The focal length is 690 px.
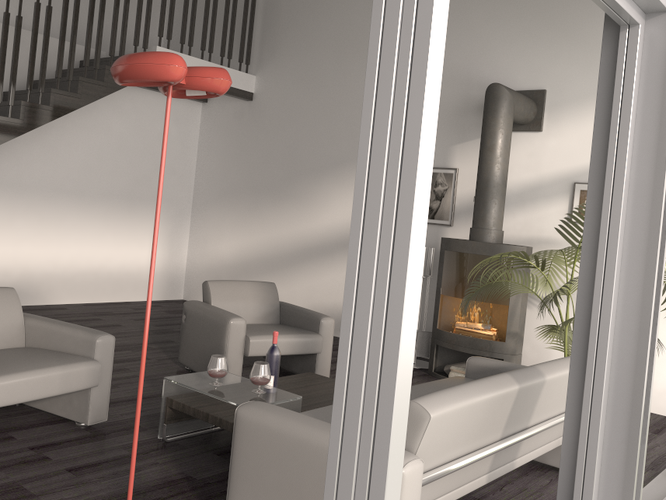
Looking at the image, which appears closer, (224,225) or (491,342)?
(491,342)

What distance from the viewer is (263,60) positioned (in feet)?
28.1

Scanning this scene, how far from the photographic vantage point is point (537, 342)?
6.24m

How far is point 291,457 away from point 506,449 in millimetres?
1119

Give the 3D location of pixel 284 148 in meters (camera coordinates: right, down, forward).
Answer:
(-0.58, -1.22, 8.30)

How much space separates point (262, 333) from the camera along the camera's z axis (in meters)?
5.11

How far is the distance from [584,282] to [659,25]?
40.2 inches

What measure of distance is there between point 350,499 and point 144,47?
6.88 m

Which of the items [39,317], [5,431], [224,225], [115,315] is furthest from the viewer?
[224,225]

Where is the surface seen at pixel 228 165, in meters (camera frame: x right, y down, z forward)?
(-1.36, -1.10, 8.94)

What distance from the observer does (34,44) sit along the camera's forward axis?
6490mm

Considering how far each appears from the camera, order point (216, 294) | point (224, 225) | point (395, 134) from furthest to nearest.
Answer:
point (224, 225) → point (216, 294) → point (395, 134)

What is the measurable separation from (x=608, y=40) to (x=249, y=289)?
12.4ft

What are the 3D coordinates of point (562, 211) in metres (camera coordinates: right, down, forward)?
(2.05, -0.35, 6.11)

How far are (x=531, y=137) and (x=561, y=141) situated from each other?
29 cm

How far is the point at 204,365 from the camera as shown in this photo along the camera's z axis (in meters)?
5.20

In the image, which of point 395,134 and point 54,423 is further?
point 54,423

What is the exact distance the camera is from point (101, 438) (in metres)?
3.83

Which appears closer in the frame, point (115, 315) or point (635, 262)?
point (635, 262)

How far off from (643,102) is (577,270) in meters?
3.64

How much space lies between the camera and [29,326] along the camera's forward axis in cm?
417

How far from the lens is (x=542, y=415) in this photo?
3.39m

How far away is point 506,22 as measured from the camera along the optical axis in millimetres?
6486
